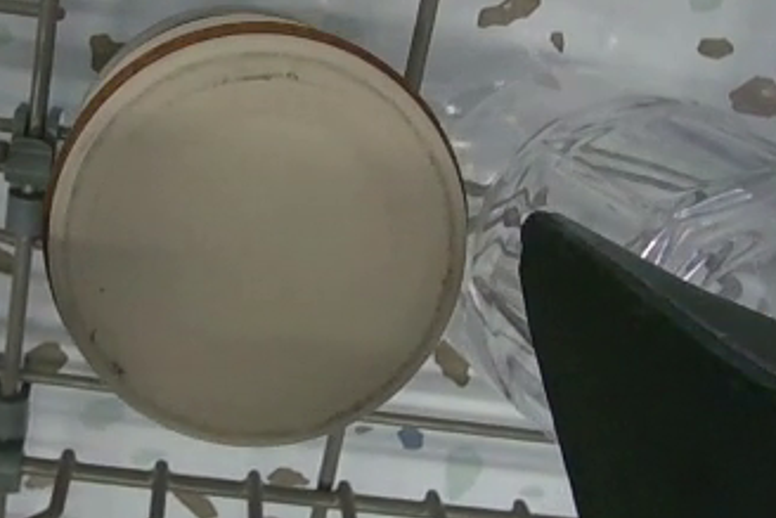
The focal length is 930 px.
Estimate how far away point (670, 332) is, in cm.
9.6
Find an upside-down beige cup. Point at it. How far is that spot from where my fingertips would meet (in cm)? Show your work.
Where the fingertips would meet: pixel (251, 235), depth: about 14.9 cm
Upside-down beige cup: pixel (261, 230), depth: about 13.9 cm
Forward = object depth - fingertip depth = 13.9 - 14.9 = -1.0 cm
Right of the fingertips: about 0.2 cm
Down from the fingertips: about -0.2 cm
Distance = sqrt(forward^2 + right^2 + down^2) = sqrt((-1.0)^2 + 0.2^2 + (-0.2)^2) = 1.0 cm
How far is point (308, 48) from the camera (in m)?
0.138
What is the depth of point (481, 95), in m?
0.264
